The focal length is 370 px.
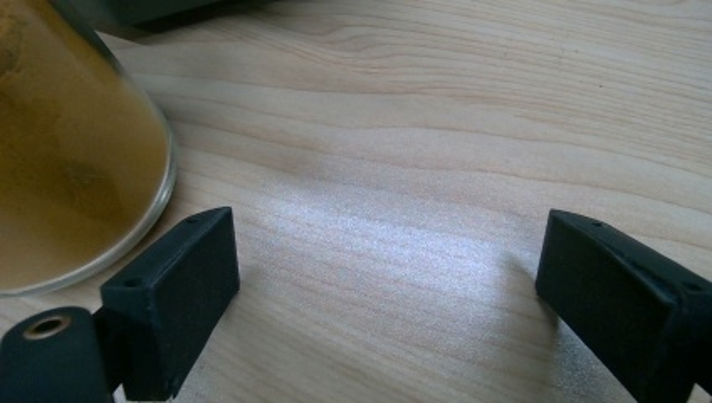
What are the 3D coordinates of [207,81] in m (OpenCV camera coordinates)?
(-0.030, -0.024, 0.074)

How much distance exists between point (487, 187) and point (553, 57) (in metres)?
0.038

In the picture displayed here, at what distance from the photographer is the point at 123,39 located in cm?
8.2

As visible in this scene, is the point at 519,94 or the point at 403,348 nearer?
the point at 403,348

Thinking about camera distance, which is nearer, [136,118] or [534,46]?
[136,118]

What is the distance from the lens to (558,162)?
64 mm

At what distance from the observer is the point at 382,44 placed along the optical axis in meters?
0.079

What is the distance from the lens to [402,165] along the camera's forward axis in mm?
64

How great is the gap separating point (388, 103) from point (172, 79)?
4.5 centimetres

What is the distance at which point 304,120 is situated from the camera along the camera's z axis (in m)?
0.069

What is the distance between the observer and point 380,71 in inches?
2.96

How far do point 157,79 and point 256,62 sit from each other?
0.068 ft

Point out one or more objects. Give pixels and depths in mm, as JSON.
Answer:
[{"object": "white-lidded jar", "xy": [68, 151], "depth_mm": 42}]

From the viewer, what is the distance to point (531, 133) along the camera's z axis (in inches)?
2.66

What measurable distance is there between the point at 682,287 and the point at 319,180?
0.156 feet

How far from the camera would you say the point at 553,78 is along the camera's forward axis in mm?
75

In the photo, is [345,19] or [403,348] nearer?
[403,348]

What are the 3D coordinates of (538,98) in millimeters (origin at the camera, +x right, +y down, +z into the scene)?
(36, -20, 72)
